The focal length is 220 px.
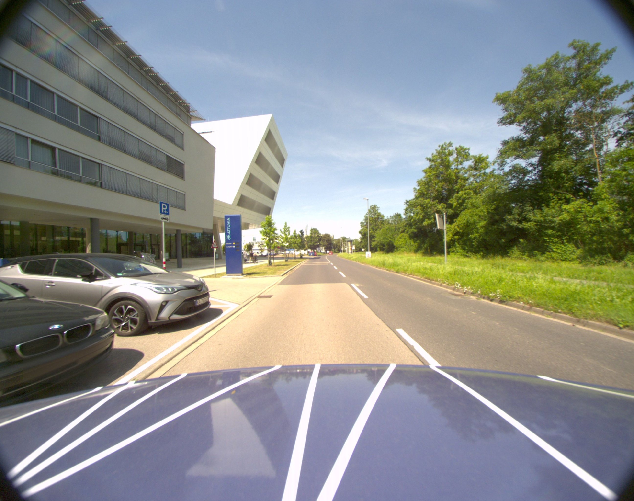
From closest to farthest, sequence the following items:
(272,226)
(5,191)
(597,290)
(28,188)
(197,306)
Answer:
(197,306) < (597,290) < (5,191) < (28,188) < (272,226)

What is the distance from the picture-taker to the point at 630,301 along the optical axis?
4469 mm

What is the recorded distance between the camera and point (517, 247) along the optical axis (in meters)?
20.8

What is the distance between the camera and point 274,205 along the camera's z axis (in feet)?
171

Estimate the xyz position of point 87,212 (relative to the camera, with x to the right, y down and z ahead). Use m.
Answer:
(-15.95, -2.76, 15.37)

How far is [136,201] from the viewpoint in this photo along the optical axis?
18285mm

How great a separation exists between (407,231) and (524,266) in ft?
145

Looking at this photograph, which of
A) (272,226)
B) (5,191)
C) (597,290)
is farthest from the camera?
(272,226)

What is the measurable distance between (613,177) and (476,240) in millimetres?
13115

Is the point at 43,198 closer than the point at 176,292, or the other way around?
the point at 176,292

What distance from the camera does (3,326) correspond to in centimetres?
244

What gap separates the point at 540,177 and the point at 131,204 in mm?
34592

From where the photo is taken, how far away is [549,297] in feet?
18.3

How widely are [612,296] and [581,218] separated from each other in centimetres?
1547

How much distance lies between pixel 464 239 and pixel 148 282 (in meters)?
32.5

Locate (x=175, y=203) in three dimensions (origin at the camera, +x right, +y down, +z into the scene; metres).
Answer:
(-14.60, -5.07, 22.81)

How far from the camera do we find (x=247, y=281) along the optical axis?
41.4 ft

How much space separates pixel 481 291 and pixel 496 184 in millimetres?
17137

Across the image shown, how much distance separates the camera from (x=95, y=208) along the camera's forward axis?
49.8 feet

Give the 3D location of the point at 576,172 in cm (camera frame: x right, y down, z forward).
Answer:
(2049, -639, 1764)

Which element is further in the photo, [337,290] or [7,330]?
[337,290]

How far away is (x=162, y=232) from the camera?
86.9 feet

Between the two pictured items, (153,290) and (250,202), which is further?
(250,202)
